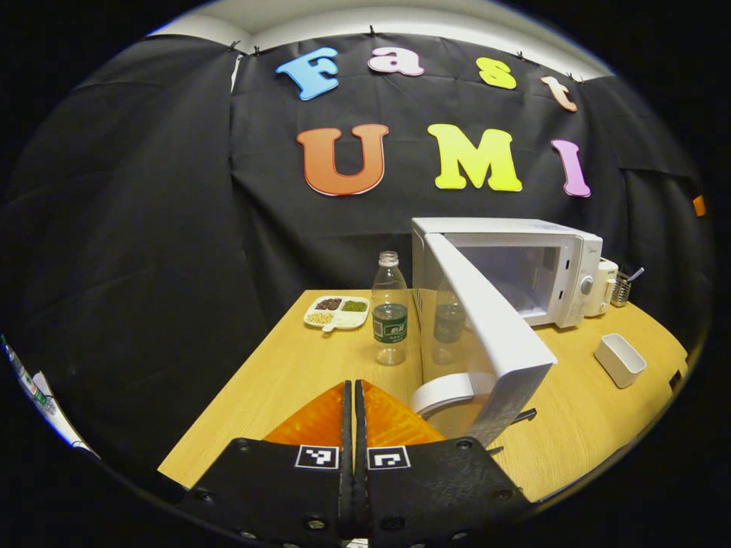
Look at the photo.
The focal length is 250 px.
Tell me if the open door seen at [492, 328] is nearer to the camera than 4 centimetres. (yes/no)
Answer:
no
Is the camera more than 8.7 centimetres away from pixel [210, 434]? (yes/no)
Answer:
yes
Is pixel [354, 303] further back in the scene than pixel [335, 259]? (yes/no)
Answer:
no
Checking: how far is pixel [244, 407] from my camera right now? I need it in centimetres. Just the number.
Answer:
27.7
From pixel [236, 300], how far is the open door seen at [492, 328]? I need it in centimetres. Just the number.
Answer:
78.5
